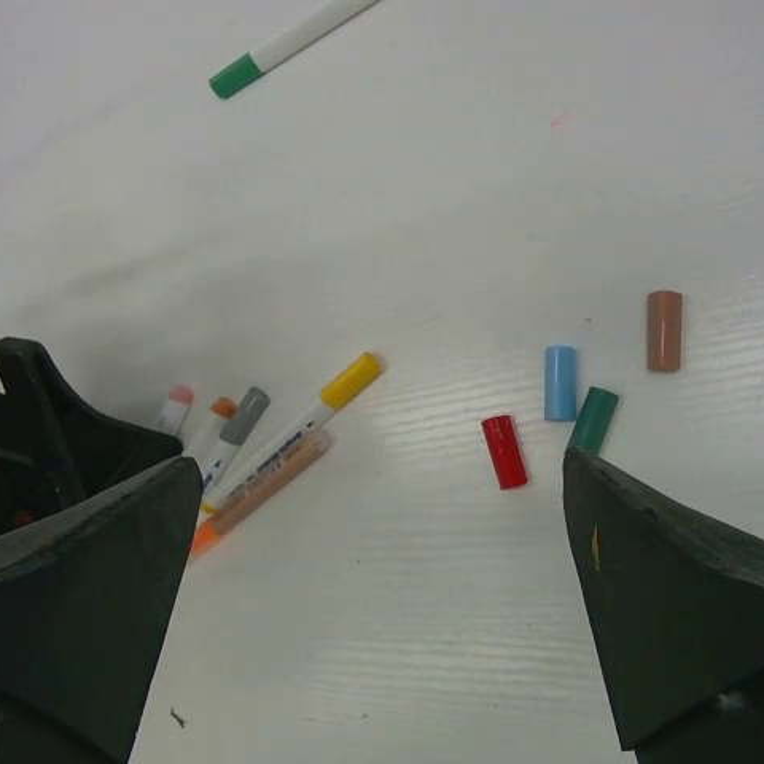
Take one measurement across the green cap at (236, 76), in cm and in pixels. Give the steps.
True size ≈ 2.8 cm
Endpoints: (214, 91), (255, 64)
Size in pixels = √((255 − 214)² + (91 − 64)²) = 49 px
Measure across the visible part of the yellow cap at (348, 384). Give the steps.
True size ≈ 3.1 cm
Endpoints: (327, 403), (376, 360)
Size in pixels = √((376 − 327)² + (403 − 360)²) = 65 px
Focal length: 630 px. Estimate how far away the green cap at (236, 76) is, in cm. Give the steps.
Distance from the camera = focal length × true size ÷ size in pixels = 630 × 2.8 ÷ 49 = 36.0 cm
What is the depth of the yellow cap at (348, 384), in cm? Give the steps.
Distance from the camera = focal length × true size ÷ size in pixels = 630 × 3.1 ÷ 65 = 30.0 cm
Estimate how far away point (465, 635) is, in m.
0.270
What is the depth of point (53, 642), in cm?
8.6
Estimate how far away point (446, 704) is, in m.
0.271
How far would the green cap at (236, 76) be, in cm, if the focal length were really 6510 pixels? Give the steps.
Distance from the camera = focal length × true size ÷ size in pixels = 6510 × 2.8 ÷ 49 = 372.0 cm
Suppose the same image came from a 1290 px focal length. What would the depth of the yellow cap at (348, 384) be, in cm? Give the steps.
Distance from the camera = focal length × true size ÷ size in pixels = 1290 × 3.1 ÷ 65 = 61.5 cm
